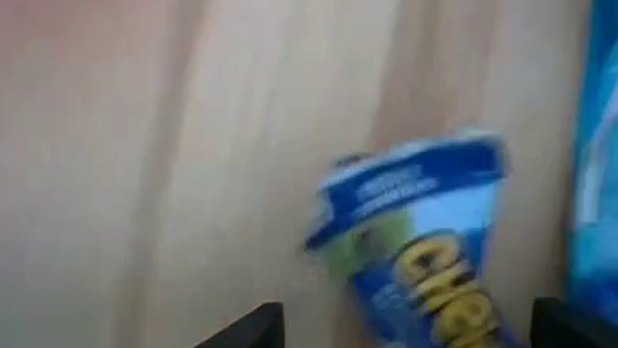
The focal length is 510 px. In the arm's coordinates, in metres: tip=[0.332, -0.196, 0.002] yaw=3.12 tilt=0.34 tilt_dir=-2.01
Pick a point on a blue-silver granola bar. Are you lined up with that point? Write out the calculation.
Blue-silver granola bar: pixel (425, 309)
Where the gripper would land: (405, 316)
Error right in the image ≈ 0.002 m
Error up in the image ≈ 0.004 m
Image right, in the arm's axes = (cos(yaw), sin(yaw)) = (cos(3.12), sin(3.12)) = (-1.000, 0.022)
Image up, in the arm's axes = (-sin(yaw), cos(yaw)) = (-0.022, -1.000)
Move = error right × image right + error up × image up = 0.002 × (-1.000, 0.022) + 0.004 × (-0.022, -1.000) = (-0.002, -0.004) m
Goal = tip + move = (0.332, -0.196) + (-0.002, -0.004) = (0.330, -0.200) m
Length of the move = √((-0.002)² + (-0.004)²) = 0.004 m
Lined up (within 0.02 m)? 0.004 < 0.02, so yes
